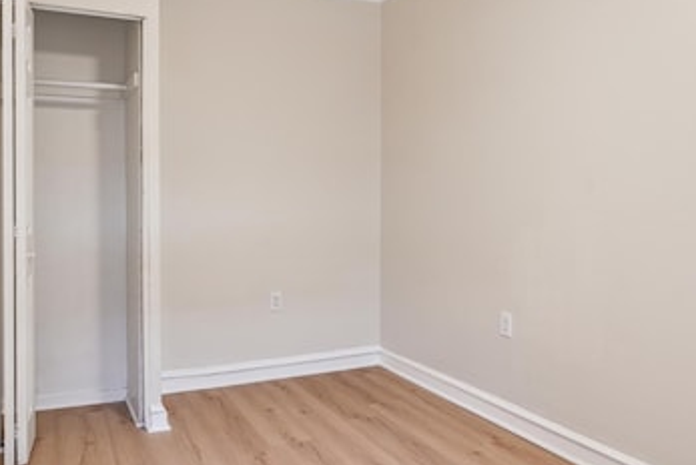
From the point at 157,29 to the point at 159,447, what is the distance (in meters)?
2.01

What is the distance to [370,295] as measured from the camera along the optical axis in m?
4.13

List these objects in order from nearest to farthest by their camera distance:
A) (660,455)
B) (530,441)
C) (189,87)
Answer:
(660,455)
(530,441)
(189,87)

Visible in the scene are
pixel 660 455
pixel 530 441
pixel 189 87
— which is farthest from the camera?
pixel 189 87

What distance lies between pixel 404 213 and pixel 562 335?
1.46 meters

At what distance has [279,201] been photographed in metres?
3.84

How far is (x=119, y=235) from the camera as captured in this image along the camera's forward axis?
135 inches

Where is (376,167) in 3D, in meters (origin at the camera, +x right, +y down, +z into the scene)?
(0.20, -0.46, 4.12)

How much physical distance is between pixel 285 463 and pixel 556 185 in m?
1.73

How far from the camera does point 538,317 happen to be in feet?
9.20

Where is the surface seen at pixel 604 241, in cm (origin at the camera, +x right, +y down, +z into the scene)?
(107, 4, 247)

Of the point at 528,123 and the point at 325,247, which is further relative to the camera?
the point at 325,247

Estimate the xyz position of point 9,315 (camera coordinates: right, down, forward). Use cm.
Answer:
(-142, 35, 250)

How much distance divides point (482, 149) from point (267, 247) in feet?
4.92

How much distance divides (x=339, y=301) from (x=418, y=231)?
757 mm

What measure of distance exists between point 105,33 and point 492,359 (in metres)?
2.79

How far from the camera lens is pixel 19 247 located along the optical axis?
2509 mm

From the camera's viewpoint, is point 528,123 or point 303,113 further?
point 303,113

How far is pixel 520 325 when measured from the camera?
2913 mm

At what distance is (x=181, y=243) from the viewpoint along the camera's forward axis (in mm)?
3560

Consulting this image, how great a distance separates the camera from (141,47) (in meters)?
2.88

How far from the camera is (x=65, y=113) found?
3.28 metres

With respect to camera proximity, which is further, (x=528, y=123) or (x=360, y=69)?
(x=360, y=69)
